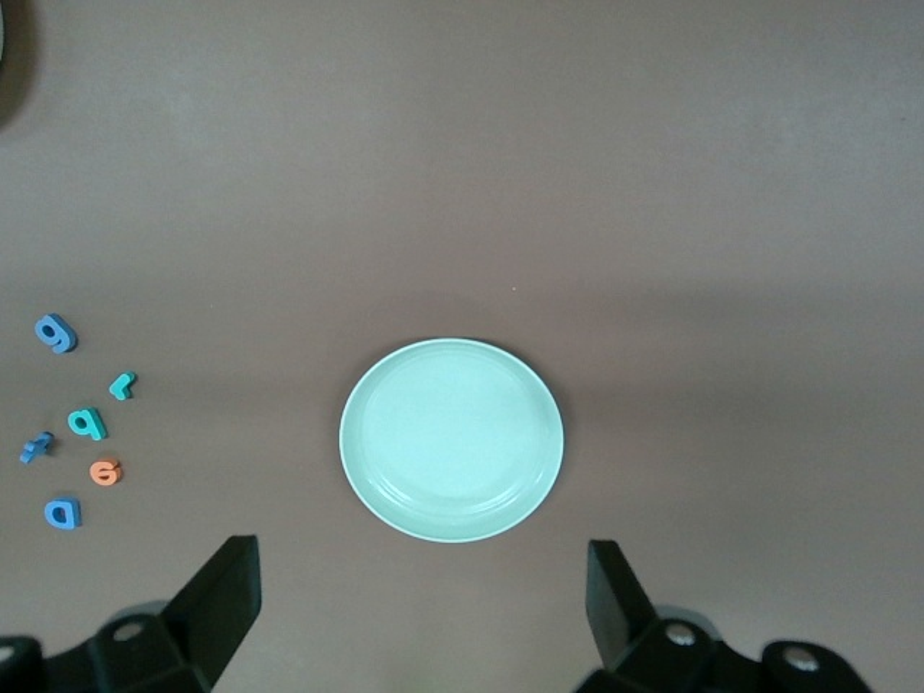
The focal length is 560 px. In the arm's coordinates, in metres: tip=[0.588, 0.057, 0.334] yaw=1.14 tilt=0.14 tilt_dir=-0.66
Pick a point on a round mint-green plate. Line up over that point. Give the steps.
Round mint-green plate: at (454, 433)
Spot straight below the gripper: (461, 320)
Gap right in the picture ≈ -0.008 m
Gap up in the picture ≈ -0.106 m
Picture right, in the arm's axes = (cos(yaw), sin(yaw)) = (cos(1.14), sin(1.14)) = (0.418, 0.909)
Picture up, in the arm's axes = (-sin(yaw), cos(yaw)) = (-0.909, 0.418)
Move = gap right · picture right + gap up · picture up = -0.008 · (0.418, 0.909) + (-0.106) · (-0.909, 0.418) = (0.093, -0.052) m
Target = tip + move = (0.588, 0.057) + (0.093, -0.052) = (0.681, 0.005) m
Length of the move = √(0.093² + (-0.052)²) = 0.107 m
Already lined up (within 0.02 m)? 0.107 ≥ 0.02, so no
